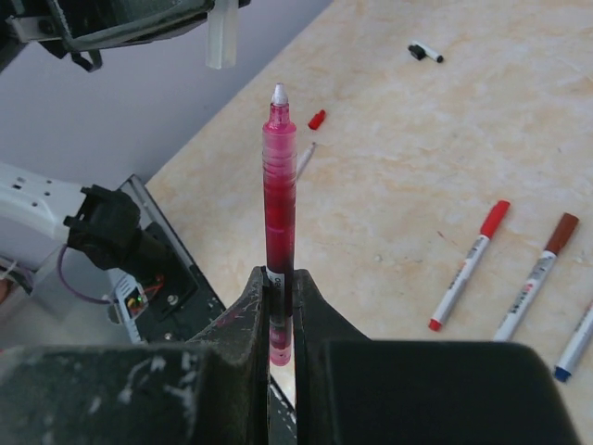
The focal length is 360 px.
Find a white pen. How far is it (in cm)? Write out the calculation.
Location: (497, 213)
Endpoints: (432, 330), (504, 200)
Span in the image = sqrt((504 - 432)^2 + (330 - 200)^2) = 149 px
Actual span: about 14.1 cm
Distance from the camera = focal length * actual span / span in the image = 360 * 14.1 / 149 = 34.1 cm
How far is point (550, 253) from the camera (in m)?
0.30
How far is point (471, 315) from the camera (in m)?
0.31
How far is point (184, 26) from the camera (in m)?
0.16
